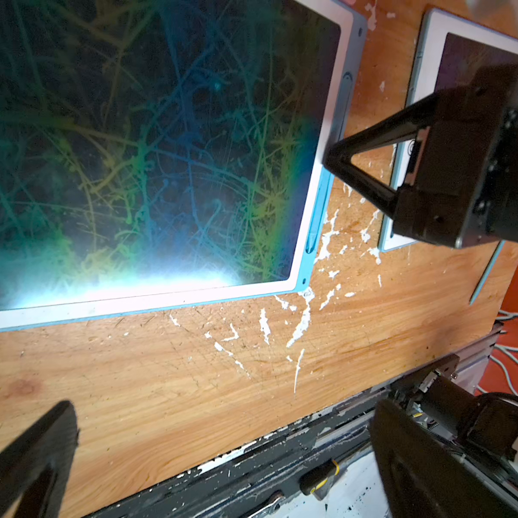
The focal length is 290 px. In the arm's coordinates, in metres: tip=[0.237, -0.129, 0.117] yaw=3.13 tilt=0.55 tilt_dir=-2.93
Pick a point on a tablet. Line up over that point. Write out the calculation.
Tablet: pixel (459, 45)
Spot straight below the gripper: (137, 291)
Gap right in the picture ~ 0.296 m
Gap up in the picture ~ 0.151 m
Picture right, in the arm's axes = (cos(yaw), sin(yaw)) = (cos(3.13), sin(3.13)) = (-1.000, 0.012)
Picture up, in the arm's axes = (-sin(yaw), cos(yaw)) = (-0.012, -1.000)
Move = gap right * picture right + gap up * picture up = 0.296 * (-1.000, 0.012) + 0.151 * (-0.012, -1.000) = (-0.298, -0.147) m
New position = tip + move = (0.237, -0.129) + (-0.298, -0.147) = (-0.061, -0.276) m
Distance to move = sqrt((-0.298)**2 + (-0.147)**2) = 0.332 m
Lined up before moving (within 0.02 m)? 0.332 >= 0.02, so no
